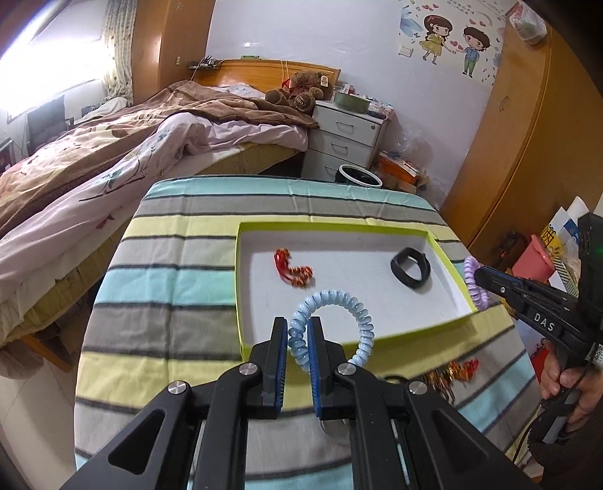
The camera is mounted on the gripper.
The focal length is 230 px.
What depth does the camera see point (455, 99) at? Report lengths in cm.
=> Approximately 100.2 centimeters.
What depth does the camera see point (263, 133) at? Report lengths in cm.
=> Approximately 89.5 centimeters.
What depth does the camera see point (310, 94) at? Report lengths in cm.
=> Approximately 106.6 centimeters.
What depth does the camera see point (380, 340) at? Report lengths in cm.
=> Approximately 18.4 centimeters.
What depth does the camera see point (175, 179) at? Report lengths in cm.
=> Approximately 35.0 centimeters.
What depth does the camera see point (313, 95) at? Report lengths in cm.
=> Approximately 109.8 centimeters.
